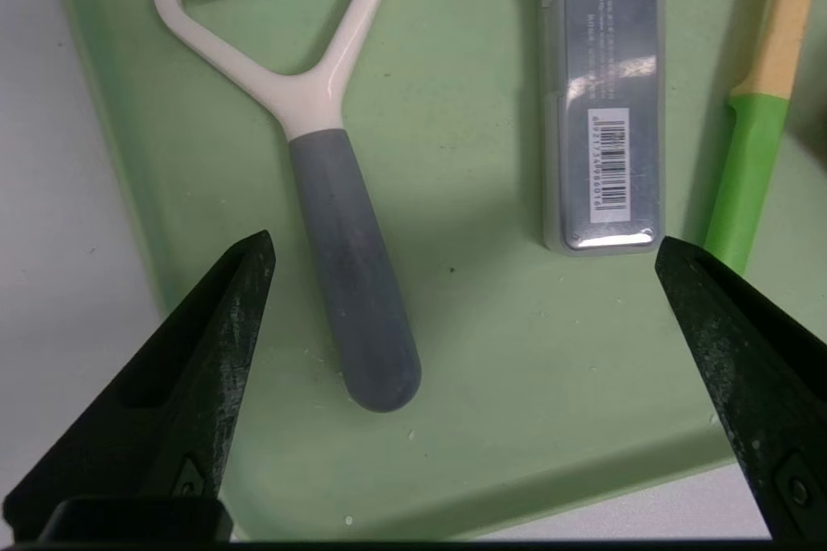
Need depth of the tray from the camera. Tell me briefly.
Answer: 0.180m, roughly.
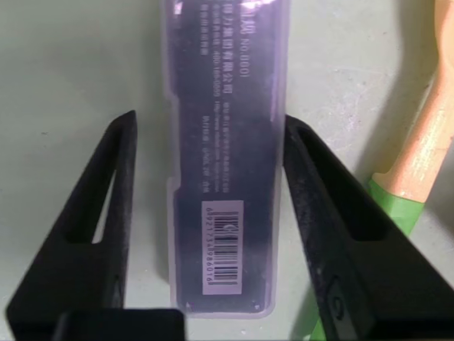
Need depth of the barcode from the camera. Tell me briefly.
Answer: 0.117m, roughly.
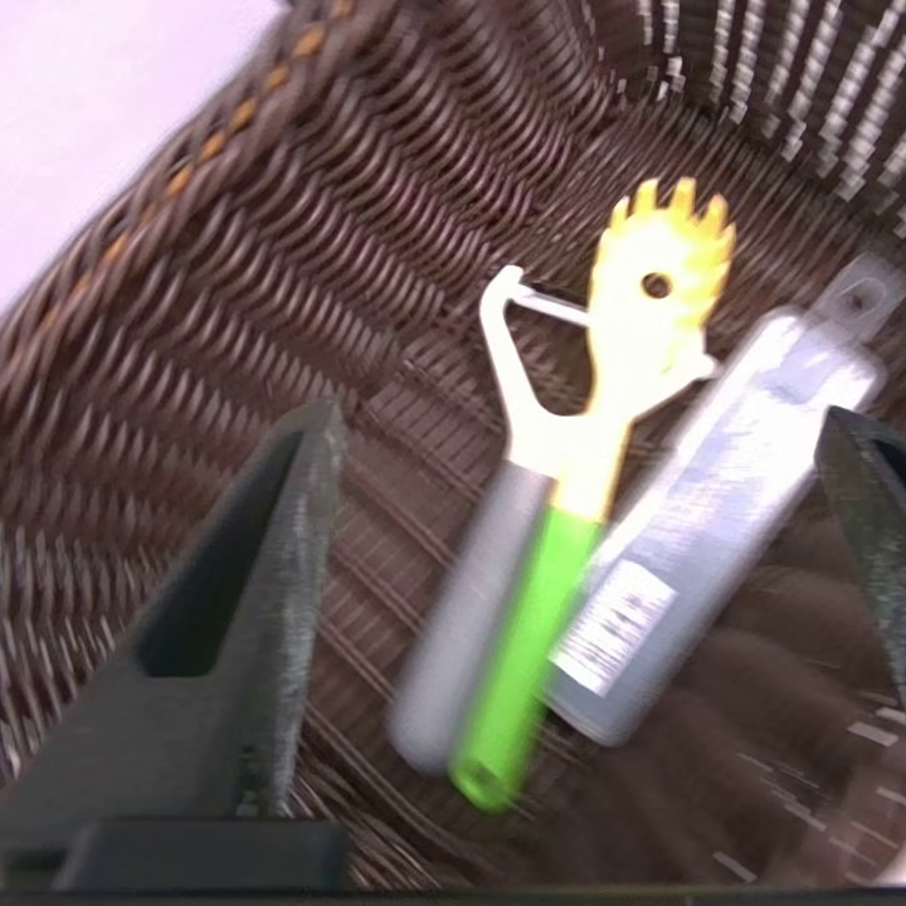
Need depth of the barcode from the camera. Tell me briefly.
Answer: 0.218m, roughly.
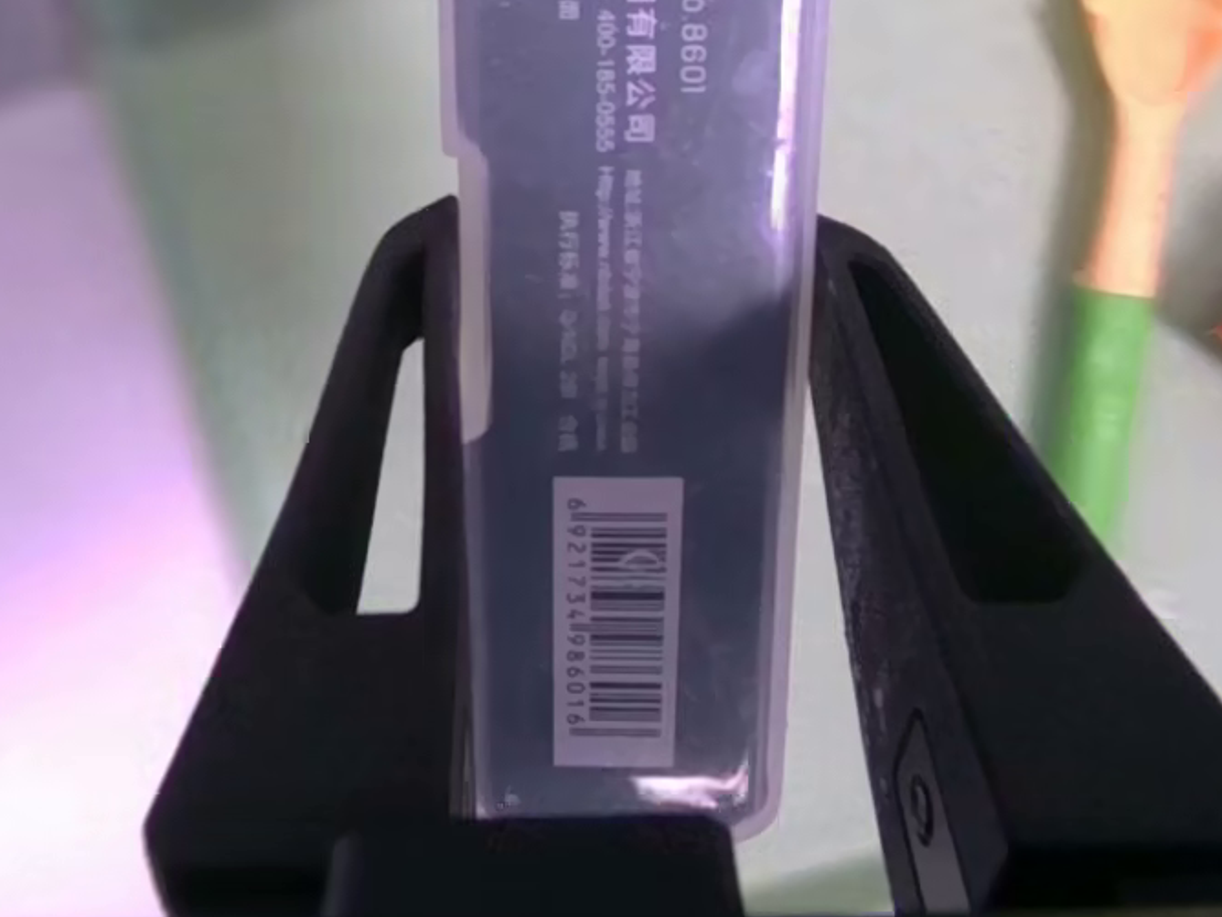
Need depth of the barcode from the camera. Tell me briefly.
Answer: 0.154m, roughly.
